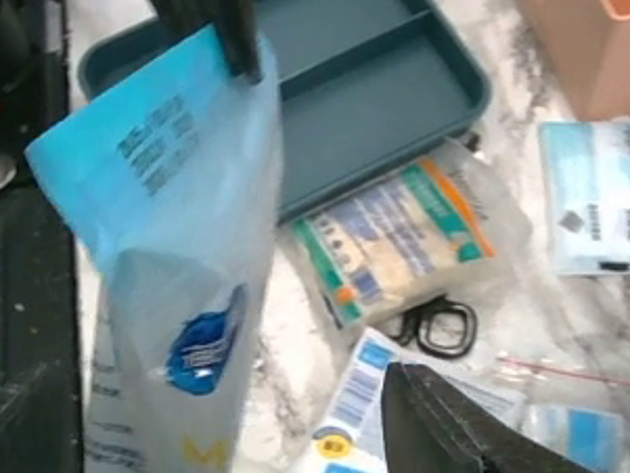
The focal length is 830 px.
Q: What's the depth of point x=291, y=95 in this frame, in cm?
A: approximately 51.7 cm
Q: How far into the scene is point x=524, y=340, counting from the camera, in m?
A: approximately 0.443 m
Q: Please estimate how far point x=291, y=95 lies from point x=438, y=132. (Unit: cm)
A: approximately 9.7 cm
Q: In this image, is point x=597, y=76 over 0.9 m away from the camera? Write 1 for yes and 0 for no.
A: 0
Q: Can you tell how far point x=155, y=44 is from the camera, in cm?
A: approximately 53.1 cm
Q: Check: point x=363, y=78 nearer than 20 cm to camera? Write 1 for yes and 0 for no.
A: 0
